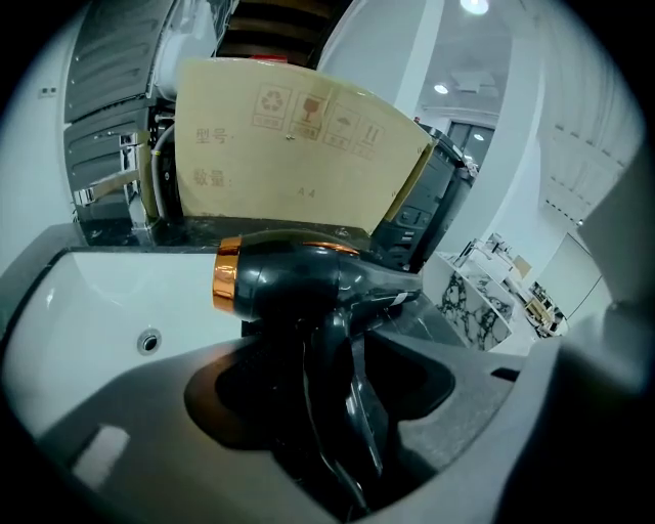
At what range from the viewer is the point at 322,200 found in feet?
1.072

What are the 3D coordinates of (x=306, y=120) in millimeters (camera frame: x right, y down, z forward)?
(-33, -227, 202)

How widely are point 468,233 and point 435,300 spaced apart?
0.660m

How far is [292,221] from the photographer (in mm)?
342

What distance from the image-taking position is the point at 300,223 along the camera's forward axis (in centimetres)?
34.4

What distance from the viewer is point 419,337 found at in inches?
6.48

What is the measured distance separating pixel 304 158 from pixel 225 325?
11.19 inches

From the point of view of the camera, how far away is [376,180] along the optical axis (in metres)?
0.326

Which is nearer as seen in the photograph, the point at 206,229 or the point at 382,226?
the point at 206,229

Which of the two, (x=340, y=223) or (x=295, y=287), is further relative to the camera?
(x=340, y=223)

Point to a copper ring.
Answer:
[224,271]

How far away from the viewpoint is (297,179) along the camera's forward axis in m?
0.278

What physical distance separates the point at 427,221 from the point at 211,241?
1.174 m

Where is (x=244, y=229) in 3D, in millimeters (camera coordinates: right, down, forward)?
(-156, -55, 271)

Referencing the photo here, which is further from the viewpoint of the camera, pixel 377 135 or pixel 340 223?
pixel 340 223

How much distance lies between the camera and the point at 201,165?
204 mm

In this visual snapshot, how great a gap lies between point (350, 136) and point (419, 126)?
170 millimetres

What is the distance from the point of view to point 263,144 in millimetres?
215
